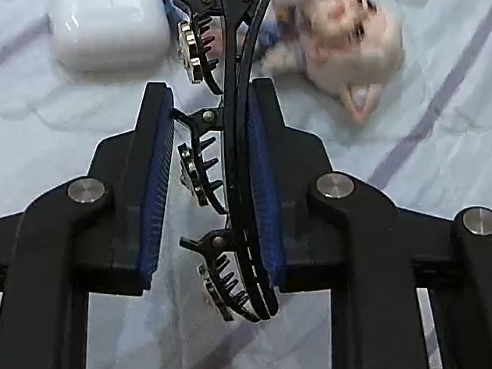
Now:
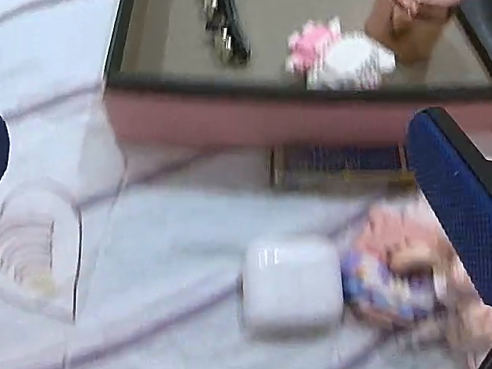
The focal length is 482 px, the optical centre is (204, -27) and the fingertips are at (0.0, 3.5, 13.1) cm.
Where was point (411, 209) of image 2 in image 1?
out of view
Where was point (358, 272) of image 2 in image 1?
out of view
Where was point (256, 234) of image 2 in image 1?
out of view
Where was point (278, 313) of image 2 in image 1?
[87, 35]
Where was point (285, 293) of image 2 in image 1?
[95, 14]
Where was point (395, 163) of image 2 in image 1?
out of view
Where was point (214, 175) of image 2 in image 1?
out of view
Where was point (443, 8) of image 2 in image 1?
out of view
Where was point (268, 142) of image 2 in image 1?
out of view
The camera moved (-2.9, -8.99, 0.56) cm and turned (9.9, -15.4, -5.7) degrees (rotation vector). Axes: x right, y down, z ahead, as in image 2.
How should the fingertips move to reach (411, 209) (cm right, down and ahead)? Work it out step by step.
Same point in image 1: out of view, so can't triangulate
Depth ≈ 19.3 cm
Right of the camera ≈ 9.8 cm
Down from the camera ≈ 11.2 cm
From the fingertips = (right, down, depth) − fingertips = (9.8, 11.2, 19.3) − (0.0, 3.5, 13.1) = (9.8, 7.7, 6.2) cm
Between the fingers? no
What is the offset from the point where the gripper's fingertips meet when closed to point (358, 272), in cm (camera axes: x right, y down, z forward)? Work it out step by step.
Same point in image 1: out of view, so can't triangulate
Depth ≈ 16.8 cm
Right of the camera ≈ 6.6 cm
Down from the camera ≈ 12.7 cm
From the fingertips = (right, down, depth) − fingertips = (6.6, 12.7, 16.8) − (0.0, 3.5, 13.1) = (6.6, 9.2, 3.7) cm
Between the fingers? no
